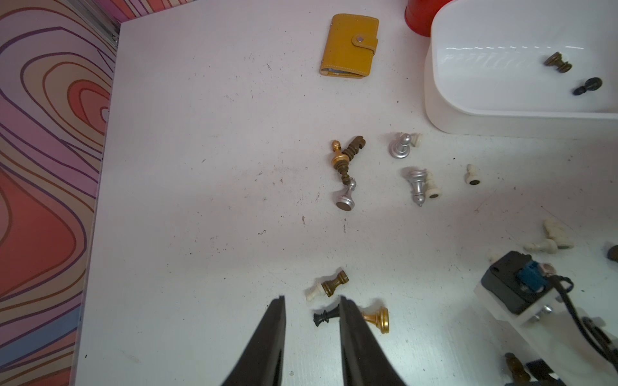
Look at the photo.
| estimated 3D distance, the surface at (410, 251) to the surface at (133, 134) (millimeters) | 472 |
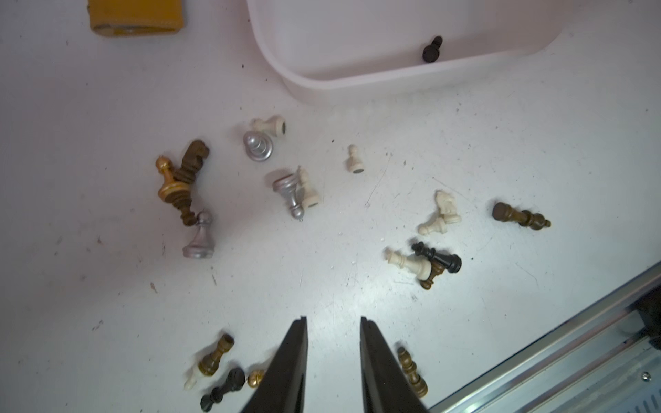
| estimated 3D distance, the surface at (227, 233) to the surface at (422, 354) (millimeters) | 225 |
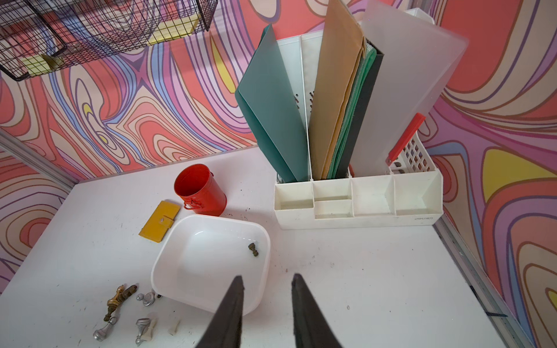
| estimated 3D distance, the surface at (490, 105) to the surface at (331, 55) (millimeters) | 277 |
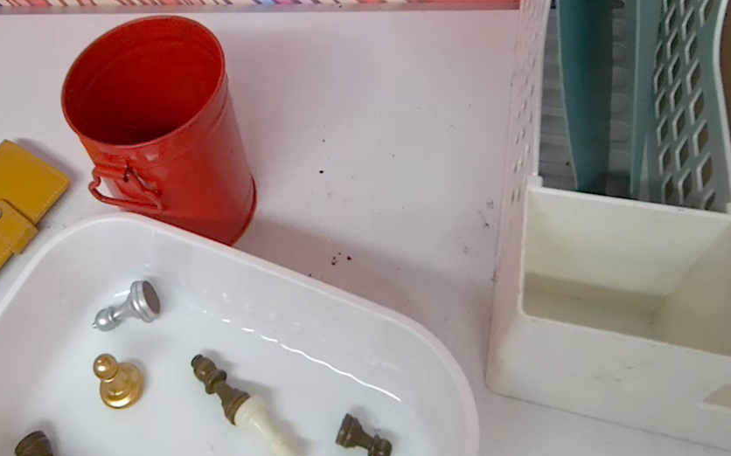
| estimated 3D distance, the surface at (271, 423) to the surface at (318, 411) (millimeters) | 27 |
